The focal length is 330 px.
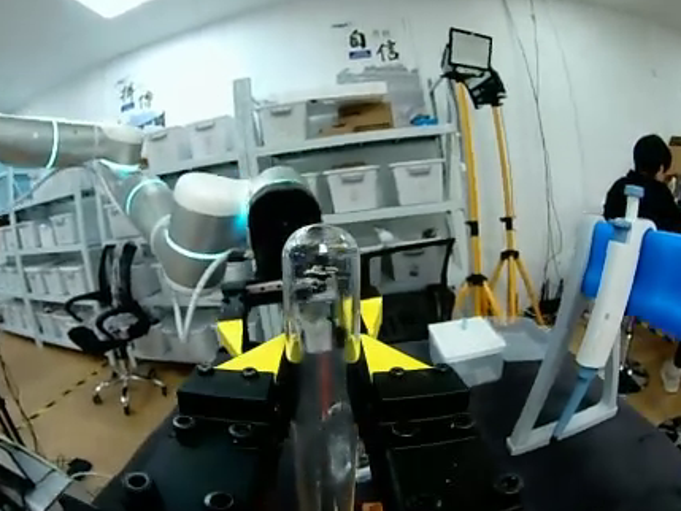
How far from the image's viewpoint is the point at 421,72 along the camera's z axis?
2.043 meters

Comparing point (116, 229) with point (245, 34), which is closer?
point (116, 229)

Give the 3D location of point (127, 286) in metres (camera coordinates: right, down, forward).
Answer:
(-1.198, 0.207, 1.625)

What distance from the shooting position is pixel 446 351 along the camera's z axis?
481 millimetres

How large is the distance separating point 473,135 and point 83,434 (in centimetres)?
305.0

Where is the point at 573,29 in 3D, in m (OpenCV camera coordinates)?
(2.054, -1.836, 1.841)

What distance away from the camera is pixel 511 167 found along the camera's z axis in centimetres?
210.3

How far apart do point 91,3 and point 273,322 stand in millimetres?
2469

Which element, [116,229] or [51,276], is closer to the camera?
[116,229]

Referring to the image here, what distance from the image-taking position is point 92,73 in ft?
7.201

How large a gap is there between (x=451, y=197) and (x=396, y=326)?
84.9cm

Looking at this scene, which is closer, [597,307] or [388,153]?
[597,307]

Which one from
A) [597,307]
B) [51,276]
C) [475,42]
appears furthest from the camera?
[51,276]

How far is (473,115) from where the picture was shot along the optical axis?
2041 millimetres

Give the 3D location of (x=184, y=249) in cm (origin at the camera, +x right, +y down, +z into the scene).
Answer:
(-21.0, -0.4, 42.0)

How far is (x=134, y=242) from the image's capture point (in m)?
1.852

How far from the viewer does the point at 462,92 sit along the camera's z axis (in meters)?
1.506

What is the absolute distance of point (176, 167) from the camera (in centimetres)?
180.2

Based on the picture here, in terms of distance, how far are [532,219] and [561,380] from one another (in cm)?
208.0

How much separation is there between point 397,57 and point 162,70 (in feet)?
6.196

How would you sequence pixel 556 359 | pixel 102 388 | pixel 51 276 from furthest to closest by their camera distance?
pixel 51 276 > pixel 102 388 > pixel 556 359

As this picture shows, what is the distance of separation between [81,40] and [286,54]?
1.822 m

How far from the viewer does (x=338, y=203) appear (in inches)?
69.51
